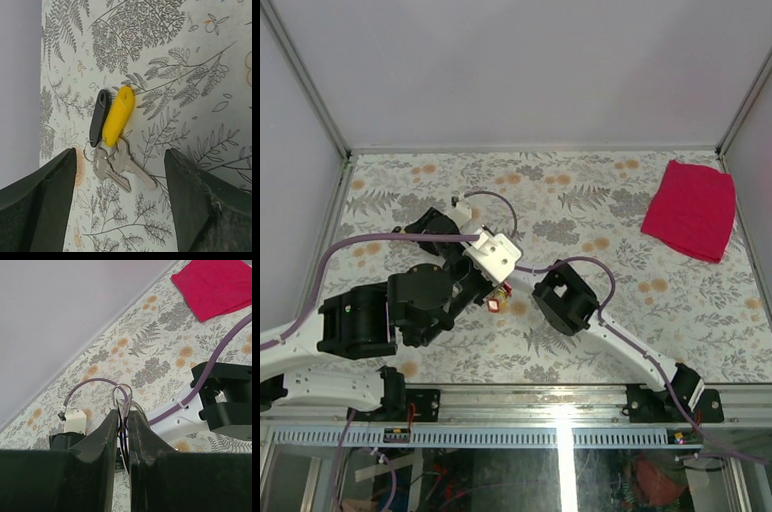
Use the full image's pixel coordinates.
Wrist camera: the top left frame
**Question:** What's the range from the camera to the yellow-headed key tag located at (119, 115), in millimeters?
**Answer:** 189

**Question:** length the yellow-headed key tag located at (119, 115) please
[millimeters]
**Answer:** 47

